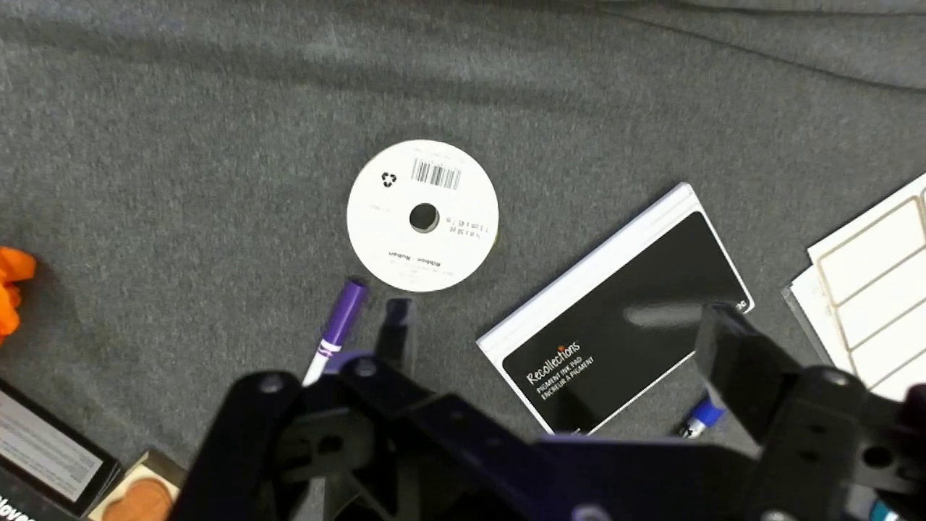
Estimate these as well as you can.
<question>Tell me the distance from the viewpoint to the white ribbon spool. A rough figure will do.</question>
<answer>36 centimeters</answer>
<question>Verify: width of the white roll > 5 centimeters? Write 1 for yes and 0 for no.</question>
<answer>1</answer>
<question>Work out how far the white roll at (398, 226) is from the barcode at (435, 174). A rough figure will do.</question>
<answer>4 centimeters</answer>
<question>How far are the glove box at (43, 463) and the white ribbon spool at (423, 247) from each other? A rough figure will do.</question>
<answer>27 centimeters</answer>
